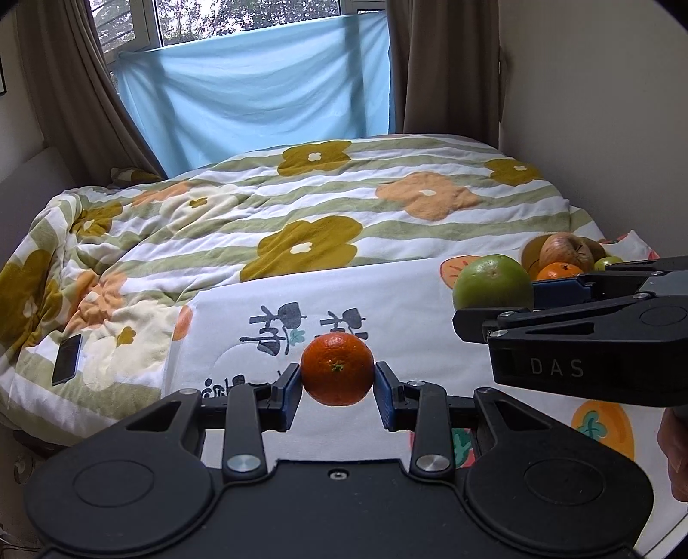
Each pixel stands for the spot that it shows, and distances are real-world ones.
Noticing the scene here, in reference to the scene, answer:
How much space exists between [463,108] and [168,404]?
1.64 m

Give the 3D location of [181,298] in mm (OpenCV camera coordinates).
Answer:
(-358, 1, 674)

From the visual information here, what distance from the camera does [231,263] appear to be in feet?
2.40

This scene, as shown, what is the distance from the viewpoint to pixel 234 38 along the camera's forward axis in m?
1.03

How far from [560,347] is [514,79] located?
151.6 cm

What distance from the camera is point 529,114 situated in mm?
1010

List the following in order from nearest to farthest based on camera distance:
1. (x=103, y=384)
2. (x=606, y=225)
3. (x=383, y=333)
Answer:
(x=383, y=333)
(x=103, y=384)
(x=606, y=225)

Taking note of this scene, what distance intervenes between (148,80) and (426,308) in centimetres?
160.8

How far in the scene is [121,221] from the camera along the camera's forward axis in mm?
891

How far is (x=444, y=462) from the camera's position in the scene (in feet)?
0.20

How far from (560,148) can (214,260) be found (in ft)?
4.15

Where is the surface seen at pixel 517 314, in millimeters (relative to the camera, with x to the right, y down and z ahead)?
(77, 7, 124)

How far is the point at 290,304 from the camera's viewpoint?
0.35 meters

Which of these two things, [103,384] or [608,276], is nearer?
[608,276]

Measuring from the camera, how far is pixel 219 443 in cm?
23.7

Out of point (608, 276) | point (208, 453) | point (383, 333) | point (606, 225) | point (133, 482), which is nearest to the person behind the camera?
point (133, 482)

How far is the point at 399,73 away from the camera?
118.0 cm

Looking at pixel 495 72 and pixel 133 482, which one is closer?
pixel 133 482

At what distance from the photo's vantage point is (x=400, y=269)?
38.2 cm

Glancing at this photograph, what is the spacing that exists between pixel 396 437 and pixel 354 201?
0.70 meters

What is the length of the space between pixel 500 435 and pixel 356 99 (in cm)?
161.6

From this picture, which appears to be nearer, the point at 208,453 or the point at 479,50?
the point at 208,453

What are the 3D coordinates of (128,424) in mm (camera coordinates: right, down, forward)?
(-59, 35, 71)
